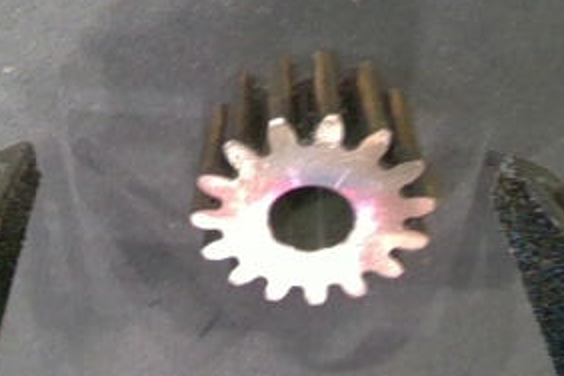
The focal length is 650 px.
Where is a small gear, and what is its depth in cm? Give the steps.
Location: (313, 207)
Endpoints: (190, 219), (417, 147)
Span in pixels = √((417 − 190)² + (219 − 147)²) = 238 px
Actual span ≈ 3.9 cm
Distance from the camera = focal length × actual span ÷ span in pixels = 650 × 3.9 ÷ 238 = 10.7 cm
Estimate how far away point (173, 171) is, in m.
0.139
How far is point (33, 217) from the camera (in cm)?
15.1
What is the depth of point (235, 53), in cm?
12.2
